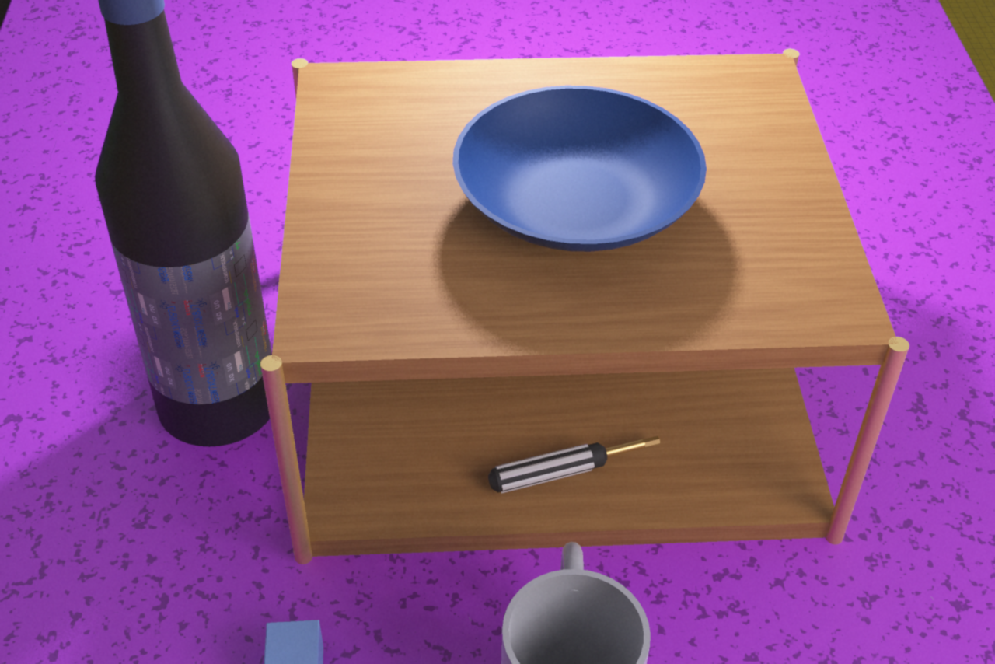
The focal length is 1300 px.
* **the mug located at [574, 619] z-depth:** 25.9 in
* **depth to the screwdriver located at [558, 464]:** 29.7 in
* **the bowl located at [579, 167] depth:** 28.6 in
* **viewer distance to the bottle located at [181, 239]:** 26.7 in
